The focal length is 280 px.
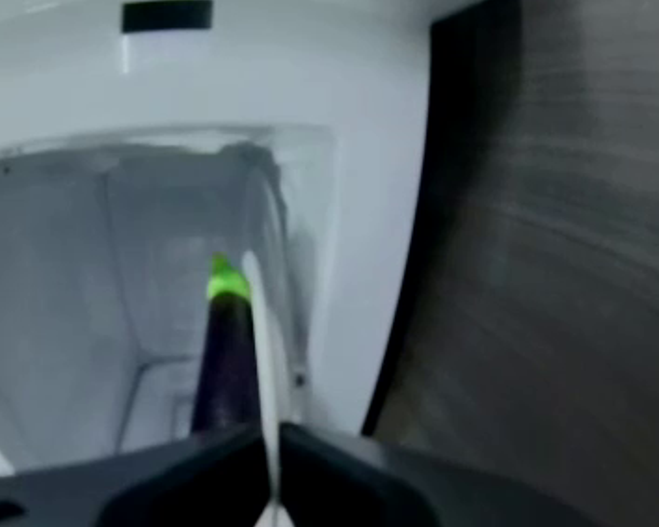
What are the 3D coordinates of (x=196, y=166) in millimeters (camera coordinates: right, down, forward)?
(-137, -106, 269)

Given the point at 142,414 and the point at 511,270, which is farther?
the point at 142,414

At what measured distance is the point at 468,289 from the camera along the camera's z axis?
0.093 metres

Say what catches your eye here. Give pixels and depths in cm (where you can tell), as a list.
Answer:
- dark purple eggplant [222,349]: 11.9 cm
- white plate [270,377]

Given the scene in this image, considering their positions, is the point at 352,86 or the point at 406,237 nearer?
the point at 352,86

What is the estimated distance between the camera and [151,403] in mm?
269

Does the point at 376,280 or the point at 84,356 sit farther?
the point at 84,356

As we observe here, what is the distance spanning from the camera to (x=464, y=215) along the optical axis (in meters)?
0.093

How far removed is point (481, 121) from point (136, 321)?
387 millimetres

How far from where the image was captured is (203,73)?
64 mm

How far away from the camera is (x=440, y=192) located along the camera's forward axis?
105 millimetres

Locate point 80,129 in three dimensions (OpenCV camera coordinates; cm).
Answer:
(-6.5, -3.9, 5.5)

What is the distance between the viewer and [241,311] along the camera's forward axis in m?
0.139

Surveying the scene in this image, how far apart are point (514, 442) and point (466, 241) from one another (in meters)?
0.065

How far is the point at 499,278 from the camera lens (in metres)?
0.080

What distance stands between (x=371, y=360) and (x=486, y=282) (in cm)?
5.9

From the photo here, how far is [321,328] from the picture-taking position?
11.0 cm

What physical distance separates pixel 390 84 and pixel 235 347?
0.396 feet
